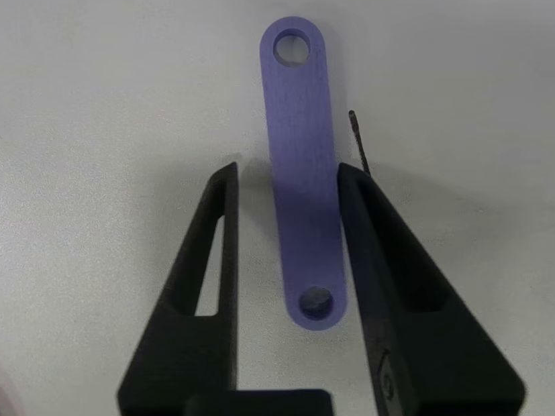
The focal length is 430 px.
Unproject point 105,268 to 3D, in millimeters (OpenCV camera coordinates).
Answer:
(-54, 19, 132)

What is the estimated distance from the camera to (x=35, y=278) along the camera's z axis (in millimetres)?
133

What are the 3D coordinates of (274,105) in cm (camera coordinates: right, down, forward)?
(-0.1, -2.8, 11.8)

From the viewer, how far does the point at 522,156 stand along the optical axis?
0.128 metres

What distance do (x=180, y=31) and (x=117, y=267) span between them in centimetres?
7.4

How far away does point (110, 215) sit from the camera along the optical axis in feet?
0.428

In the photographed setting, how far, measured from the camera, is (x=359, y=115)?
12.7cm

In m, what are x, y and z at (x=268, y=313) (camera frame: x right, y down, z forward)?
(-0.003, 0.032, 0.134)

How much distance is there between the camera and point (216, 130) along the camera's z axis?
12.8 centimetres

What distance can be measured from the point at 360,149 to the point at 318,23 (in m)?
0.038

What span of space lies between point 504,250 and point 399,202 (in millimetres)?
34

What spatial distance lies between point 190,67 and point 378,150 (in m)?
0.060

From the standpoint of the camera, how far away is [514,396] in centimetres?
6.3

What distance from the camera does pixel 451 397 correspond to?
0.208 ft

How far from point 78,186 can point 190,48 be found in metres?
0.054

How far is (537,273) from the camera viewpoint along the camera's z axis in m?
0.132

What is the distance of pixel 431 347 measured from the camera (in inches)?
2.79

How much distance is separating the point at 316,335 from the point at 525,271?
65 mm
